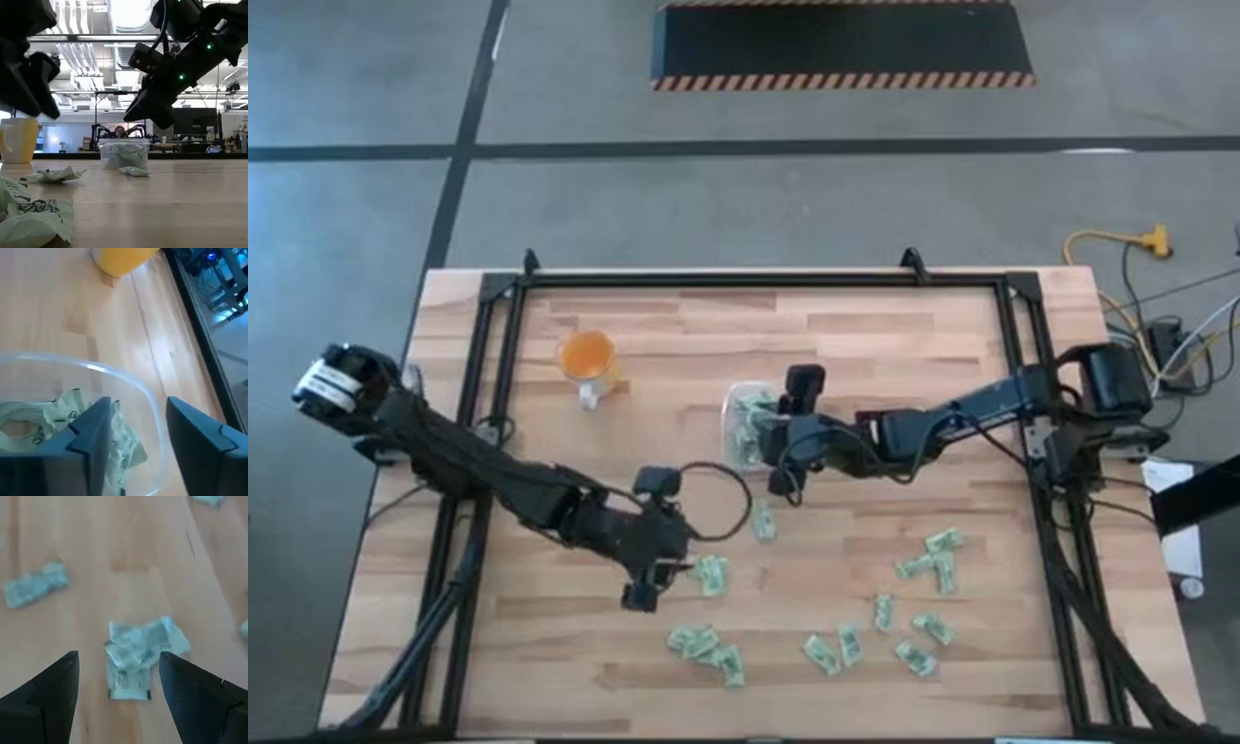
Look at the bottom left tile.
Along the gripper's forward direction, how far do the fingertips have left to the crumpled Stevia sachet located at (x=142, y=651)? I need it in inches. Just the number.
2.0

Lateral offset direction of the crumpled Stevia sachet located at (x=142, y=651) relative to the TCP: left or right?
right

